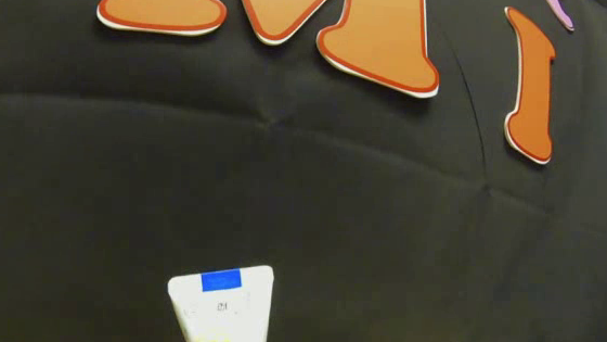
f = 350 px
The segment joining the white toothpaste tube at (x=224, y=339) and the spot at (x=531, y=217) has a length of 66.6 centimeters.
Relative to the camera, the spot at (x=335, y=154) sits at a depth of 39.4 centimeters.
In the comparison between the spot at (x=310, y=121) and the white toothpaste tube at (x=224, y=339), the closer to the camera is the white toothpaste tube at (x=224, y=339).
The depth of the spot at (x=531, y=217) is 57.2 centimeters.
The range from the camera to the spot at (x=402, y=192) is 43.4 centimeters.
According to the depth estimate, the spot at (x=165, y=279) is 31.5 centimeters from the camera.
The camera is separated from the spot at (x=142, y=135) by 31.1 centimeters.
